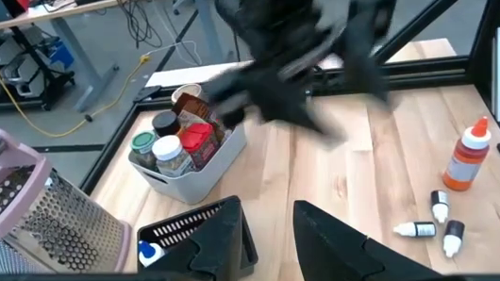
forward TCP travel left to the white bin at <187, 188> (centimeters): 35.3
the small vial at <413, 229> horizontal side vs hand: right
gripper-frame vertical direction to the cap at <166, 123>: down
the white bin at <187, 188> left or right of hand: left
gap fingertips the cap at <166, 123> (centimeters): 43.1
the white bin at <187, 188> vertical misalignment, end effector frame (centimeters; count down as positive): 15.1
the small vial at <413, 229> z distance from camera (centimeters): 39.6
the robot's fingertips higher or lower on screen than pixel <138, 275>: higher
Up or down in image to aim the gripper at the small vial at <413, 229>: down
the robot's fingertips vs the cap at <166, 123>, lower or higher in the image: lower
